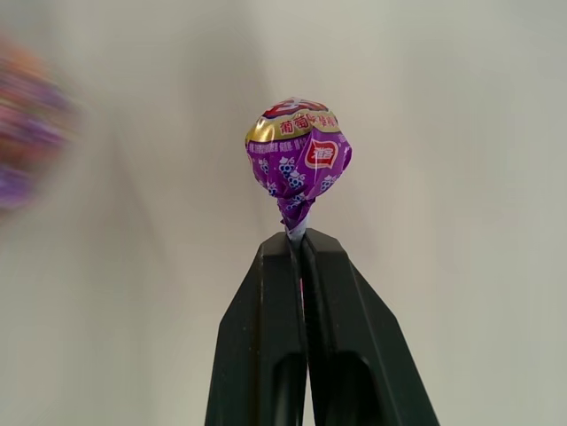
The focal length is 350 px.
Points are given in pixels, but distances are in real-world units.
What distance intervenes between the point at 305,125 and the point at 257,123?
13 millimetres

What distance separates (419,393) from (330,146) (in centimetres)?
5.5

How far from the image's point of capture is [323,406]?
6.5 cm

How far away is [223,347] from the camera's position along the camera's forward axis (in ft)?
0.204

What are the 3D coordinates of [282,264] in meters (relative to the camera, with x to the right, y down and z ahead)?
(0.001, 0.012, 0.075)

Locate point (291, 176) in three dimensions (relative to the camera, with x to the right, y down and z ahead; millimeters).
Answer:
(3, -8, 85)

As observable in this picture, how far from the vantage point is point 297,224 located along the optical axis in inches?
3.53

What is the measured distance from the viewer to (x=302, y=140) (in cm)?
8.4

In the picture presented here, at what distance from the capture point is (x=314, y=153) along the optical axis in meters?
0.084

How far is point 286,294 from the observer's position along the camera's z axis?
68mm

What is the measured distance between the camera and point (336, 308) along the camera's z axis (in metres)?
0.065

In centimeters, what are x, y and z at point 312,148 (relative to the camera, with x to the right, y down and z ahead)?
(0.8, -1.5, 8.3)

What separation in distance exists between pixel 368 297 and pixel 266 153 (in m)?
0.041

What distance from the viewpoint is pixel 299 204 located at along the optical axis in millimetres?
88

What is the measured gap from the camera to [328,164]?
0.282ft
